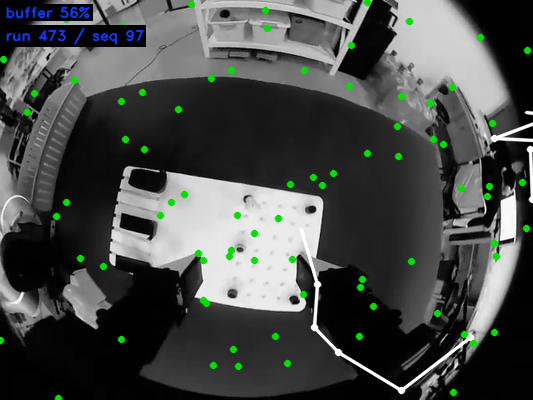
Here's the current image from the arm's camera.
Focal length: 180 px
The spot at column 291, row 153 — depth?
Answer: ~238 millimeters
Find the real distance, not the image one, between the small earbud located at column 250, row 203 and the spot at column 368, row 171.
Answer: ~199 millimeters
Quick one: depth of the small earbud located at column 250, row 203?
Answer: ~190 millimeters
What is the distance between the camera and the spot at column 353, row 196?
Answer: ~231 millimeters
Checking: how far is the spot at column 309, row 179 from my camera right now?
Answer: ~232 millimeters
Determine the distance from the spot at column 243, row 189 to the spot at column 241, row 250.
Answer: ~75 millimeters
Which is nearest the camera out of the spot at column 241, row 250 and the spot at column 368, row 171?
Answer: the spot at column 241, row 250
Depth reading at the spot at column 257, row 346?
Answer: ~186 millimeters
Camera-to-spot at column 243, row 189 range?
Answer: ~221 millimeters
